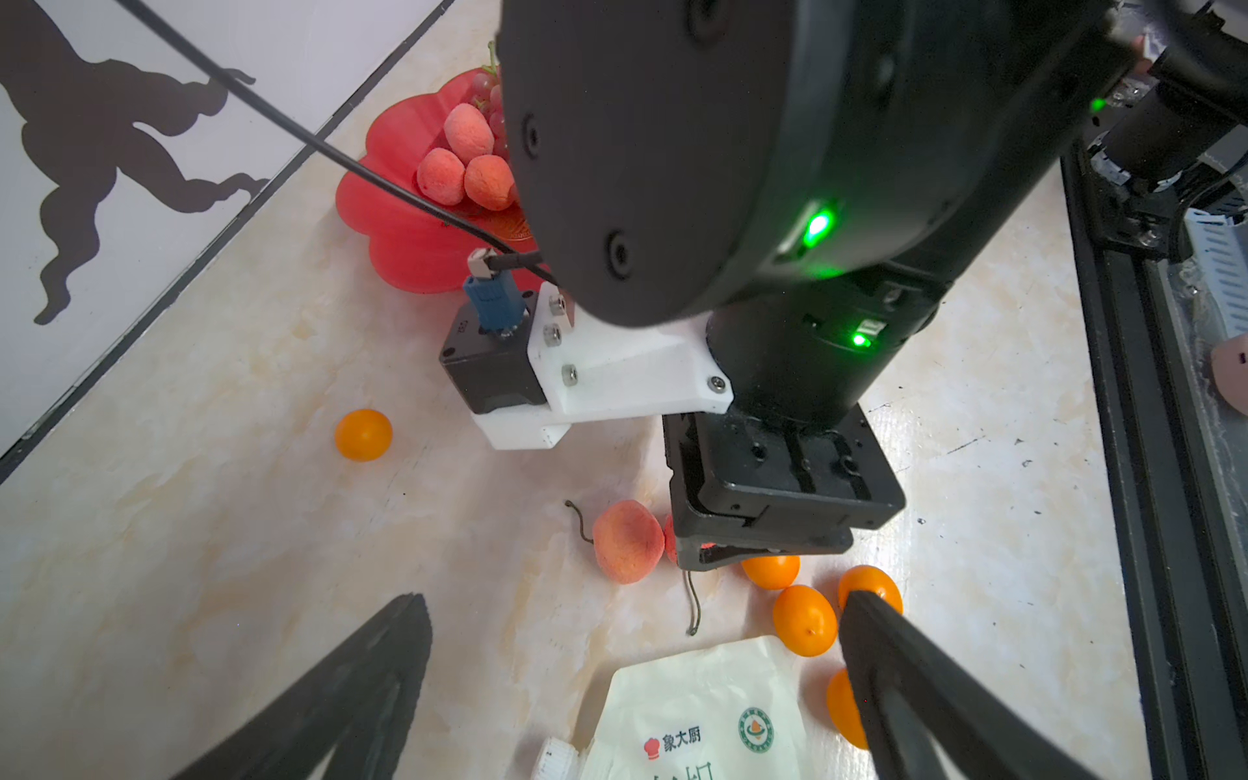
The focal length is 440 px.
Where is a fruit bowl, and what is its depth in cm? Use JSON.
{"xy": [418, 250], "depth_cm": 35.2}
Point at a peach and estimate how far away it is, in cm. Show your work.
Position in the image: (626, 526)
Opposite edges: (602, 514), (651, 570)
Span in the image = sqrt((651 - 602)^2 + (570 - 514)^2) = 74 px
Physical span: about 3.9 cm
Distance from the camera = focal length * physical span / span in the image = 440 * 3.9 / 74 = 23.2 cm
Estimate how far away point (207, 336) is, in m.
0.341
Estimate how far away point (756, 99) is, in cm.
4.1
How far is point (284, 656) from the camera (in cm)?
24.9
